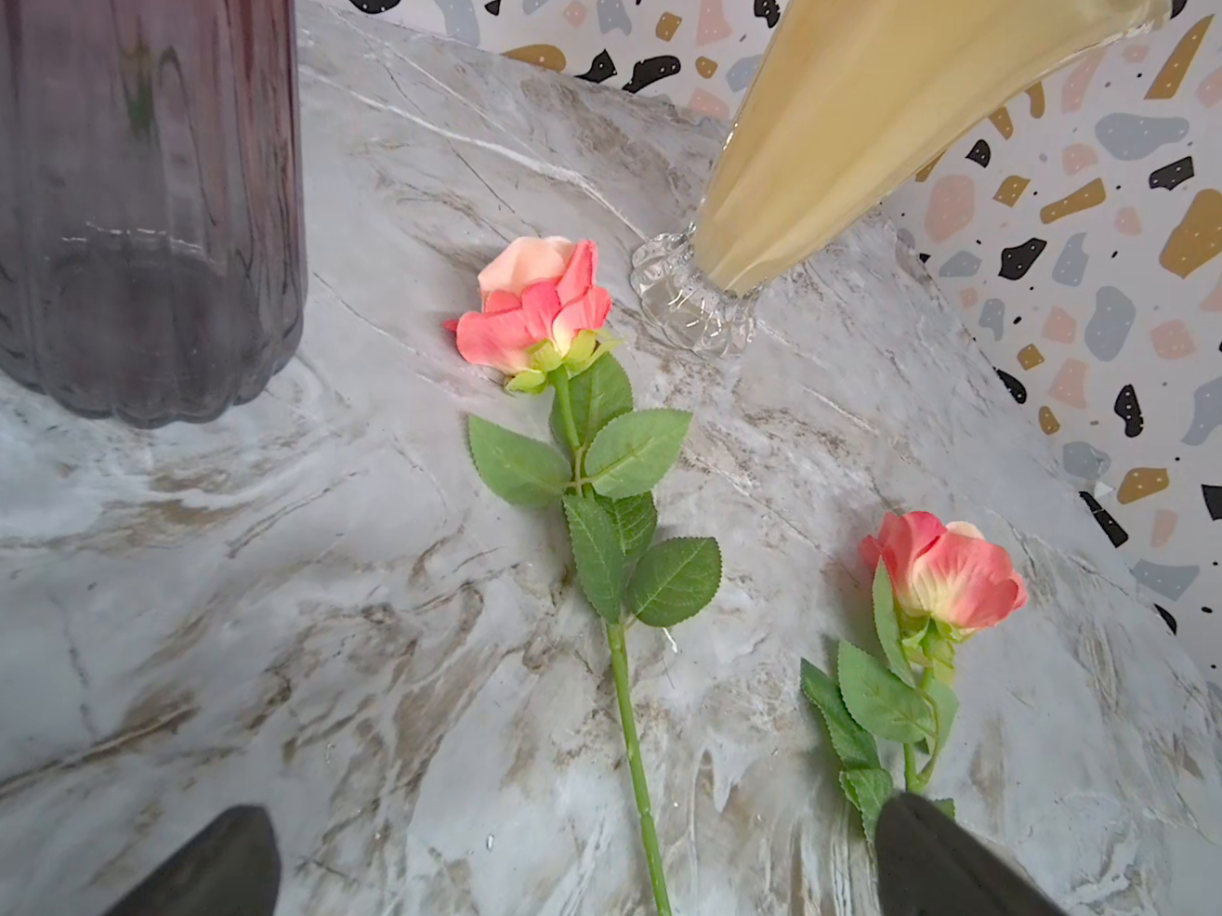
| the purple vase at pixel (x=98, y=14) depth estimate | 130 mm |
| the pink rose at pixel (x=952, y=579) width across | 53 mm |
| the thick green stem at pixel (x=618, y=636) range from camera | 254 mm |
